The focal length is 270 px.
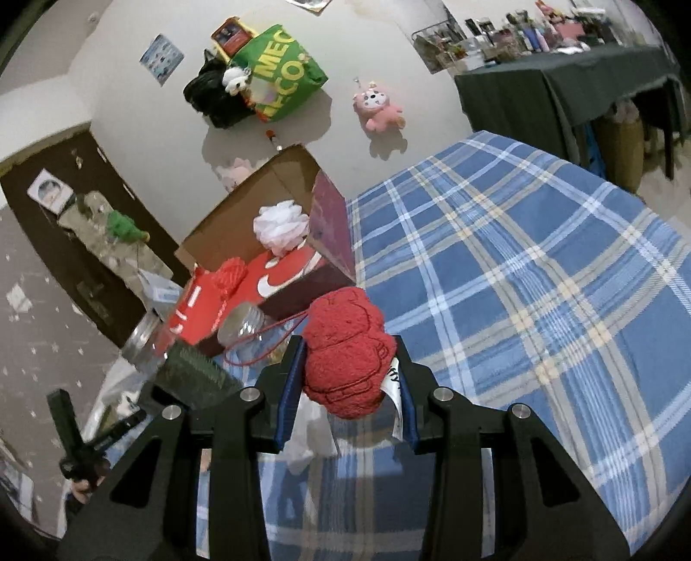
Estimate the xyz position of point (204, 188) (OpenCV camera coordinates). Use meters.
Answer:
(-0.776, -0.487, 1.300)

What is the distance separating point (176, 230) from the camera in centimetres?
145.4

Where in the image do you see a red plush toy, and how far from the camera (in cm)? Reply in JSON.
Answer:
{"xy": [348, 350], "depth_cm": 10.0}

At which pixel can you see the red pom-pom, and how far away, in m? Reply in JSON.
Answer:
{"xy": [230, 272], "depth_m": 0.460}

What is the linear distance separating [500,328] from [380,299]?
4.37 inches

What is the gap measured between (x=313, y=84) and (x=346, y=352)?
44.13 inches

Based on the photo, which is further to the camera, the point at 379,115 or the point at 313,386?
the point at 379,115

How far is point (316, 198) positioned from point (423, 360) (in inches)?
9.08

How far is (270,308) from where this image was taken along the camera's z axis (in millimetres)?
275

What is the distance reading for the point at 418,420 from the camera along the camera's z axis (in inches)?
2.60

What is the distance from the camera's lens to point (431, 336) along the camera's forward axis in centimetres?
16.9

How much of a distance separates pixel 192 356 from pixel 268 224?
265 millimetres

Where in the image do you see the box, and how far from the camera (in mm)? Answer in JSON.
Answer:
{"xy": [276, 190], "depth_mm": 463}

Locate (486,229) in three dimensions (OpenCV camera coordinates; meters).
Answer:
(0.125, -0.040, 0.205)

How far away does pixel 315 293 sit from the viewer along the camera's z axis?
0.889ft

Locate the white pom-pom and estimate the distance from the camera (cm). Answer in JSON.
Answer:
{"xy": [280, 227], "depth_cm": 42.7}

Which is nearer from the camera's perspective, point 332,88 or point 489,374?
point 489,374

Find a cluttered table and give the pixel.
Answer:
(562, 86)

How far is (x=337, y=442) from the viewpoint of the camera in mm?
150

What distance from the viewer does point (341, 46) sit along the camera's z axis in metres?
0.878

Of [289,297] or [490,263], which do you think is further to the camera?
[289,297]

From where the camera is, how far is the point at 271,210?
1.421 feet
